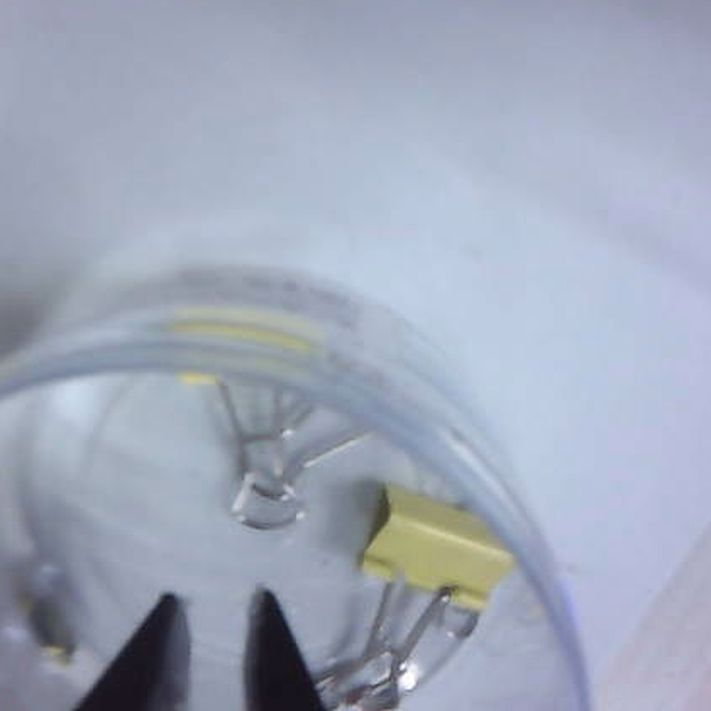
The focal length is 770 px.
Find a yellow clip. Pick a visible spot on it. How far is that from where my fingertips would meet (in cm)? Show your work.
Where the fingertips would meet: at (222, 614), depth ≈ 9.5 cm
Yellow clip: at (439, 545), depth ≈ 14.7 cm
Ahead = object depth − fingertip depth = 14.7 − 9.5 = 5.2 cm
Right of the fingertips ≈ 3.6 cm
Down from the fingertips ≈ 0.8 cm
Total distance = √(ahead² + right² + down²) = √(5.2² + 3.6² + 0.8²) = 6.4 cm
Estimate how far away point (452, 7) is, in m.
0.135
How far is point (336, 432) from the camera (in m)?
0.150
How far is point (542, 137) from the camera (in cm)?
13.7
